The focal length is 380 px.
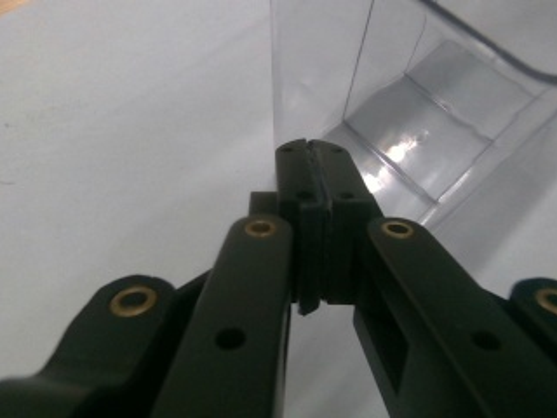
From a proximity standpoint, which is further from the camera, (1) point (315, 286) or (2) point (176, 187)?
(2) point (176, 187)

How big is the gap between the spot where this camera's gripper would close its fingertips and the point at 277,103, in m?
0.078

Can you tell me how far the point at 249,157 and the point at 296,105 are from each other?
35 millimetres

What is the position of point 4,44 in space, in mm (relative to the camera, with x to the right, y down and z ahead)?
(-135, -81, 187)

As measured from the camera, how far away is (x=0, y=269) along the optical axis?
0.139m

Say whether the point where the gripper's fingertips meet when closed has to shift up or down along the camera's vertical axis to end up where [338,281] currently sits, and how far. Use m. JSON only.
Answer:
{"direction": "down", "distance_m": 0.022}

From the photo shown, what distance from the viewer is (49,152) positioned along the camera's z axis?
16.0 cm

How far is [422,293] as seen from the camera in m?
0.063

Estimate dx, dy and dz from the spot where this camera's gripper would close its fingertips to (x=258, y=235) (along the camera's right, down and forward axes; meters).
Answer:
(-0.010, 0.010, -0.028)

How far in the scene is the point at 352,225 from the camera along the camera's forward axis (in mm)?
89

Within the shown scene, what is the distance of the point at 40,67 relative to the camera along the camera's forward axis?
0.180m

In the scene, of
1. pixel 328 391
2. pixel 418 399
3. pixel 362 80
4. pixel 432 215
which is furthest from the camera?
pixel 362 80

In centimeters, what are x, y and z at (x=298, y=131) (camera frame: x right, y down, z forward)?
(0.9, -3.4, 16.6)

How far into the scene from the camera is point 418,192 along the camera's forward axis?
152 millimetres

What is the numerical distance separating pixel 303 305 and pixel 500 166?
116mm

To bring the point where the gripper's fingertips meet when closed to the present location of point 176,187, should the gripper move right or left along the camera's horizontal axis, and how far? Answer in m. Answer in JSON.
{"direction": "left", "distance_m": 0.047}

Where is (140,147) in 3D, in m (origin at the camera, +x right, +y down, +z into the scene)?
(-0.059, -0.026, 0.162)

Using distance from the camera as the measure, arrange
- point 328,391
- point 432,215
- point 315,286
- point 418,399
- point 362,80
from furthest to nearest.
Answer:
point 362,80 → point 432,215 → point 328,391 → point 315,286 → point 418,399

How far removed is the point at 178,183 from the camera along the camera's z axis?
0.154m

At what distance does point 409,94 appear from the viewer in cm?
17.3

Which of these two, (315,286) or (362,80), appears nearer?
(315,286)

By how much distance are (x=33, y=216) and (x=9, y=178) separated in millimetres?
22

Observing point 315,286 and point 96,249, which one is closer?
point 315,286

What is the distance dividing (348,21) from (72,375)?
0.197m

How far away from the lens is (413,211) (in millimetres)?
149

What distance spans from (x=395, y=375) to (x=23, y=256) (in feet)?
0.450
